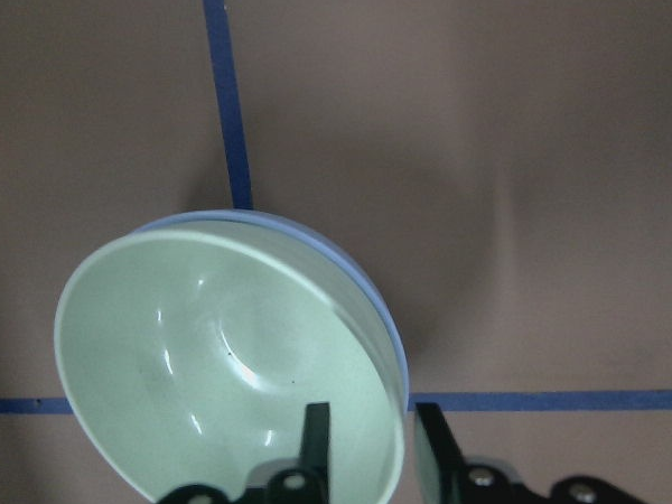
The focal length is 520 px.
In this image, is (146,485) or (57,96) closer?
(146,485)

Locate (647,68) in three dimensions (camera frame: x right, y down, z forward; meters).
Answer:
(0.121, -0.071, 0.201)

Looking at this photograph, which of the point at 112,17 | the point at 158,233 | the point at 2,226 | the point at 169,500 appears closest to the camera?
the point at 169,500

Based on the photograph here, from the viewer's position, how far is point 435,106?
217 mm

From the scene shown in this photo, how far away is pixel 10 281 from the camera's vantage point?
0.278 metres

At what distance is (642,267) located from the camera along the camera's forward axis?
21.9 centimetres

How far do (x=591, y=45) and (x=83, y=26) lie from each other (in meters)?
0.219

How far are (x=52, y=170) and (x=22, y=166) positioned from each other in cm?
1.6

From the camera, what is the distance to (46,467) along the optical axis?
0.306 meters

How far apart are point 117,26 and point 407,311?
0.185 meters

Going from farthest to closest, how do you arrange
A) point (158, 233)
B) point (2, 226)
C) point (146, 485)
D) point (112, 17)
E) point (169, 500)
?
point (2, 226)
point (112, 17)
point (146, 485)
point (158, 233)
point (169, 500)

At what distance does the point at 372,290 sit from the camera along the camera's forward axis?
203mm

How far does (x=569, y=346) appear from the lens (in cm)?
23.3

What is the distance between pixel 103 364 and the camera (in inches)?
8.23

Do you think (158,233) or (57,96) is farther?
(57,96)

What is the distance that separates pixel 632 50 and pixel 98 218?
24.8 centimetres

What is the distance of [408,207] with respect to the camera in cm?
22.9

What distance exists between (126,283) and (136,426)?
0.201 ft

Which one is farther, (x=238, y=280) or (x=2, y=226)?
(x=2, y=226)

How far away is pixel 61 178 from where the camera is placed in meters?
0.258

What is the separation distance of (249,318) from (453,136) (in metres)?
0.122

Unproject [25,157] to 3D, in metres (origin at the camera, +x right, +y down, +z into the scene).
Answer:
(-0.156, -0.047, 0.259)

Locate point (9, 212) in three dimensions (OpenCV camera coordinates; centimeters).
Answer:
(-16.9, -2.1, 26.8)
